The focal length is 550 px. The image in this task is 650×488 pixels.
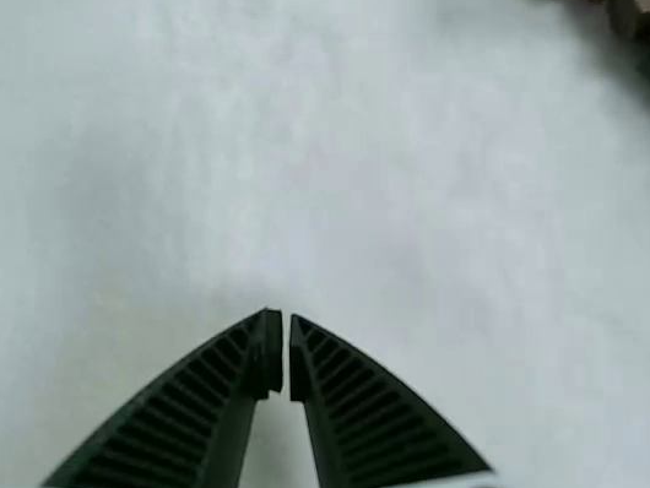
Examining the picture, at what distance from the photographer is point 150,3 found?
0.603ft

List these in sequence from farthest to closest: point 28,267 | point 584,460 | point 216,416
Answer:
1. point 28,267
2. point 584,460
3. point 216,416

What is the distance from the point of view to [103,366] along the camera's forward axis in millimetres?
161

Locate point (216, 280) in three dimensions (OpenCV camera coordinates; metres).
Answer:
(-0.031, 0.010, 0.158)

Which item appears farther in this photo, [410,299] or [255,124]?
[255,124]

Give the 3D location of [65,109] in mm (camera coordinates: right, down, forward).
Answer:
(-87, -45, 184)

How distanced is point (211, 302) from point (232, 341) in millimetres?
43

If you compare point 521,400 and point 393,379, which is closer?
point 393,379

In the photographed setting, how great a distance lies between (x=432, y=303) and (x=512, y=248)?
24mm

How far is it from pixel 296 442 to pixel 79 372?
0.070 metres

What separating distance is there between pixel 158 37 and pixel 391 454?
0.152 m

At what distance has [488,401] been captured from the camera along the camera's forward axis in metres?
0.134

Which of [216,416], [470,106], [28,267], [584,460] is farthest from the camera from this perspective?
[28,267]

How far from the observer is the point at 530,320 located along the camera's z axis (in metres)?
0.136

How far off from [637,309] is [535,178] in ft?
0.127

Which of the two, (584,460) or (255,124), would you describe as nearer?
(584,460)

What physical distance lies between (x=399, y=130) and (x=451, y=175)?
0.020 m

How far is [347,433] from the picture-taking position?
0.090m

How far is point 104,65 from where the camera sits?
7.22 inches

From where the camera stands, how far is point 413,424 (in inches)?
3.61

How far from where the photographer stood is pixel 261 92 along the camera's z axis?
16.7cm

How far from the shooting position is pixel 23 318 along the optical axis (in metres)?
0.172

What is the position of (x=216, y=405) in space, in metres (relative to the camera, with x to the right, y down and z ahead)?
(-0.020, 0.029, 0.100)
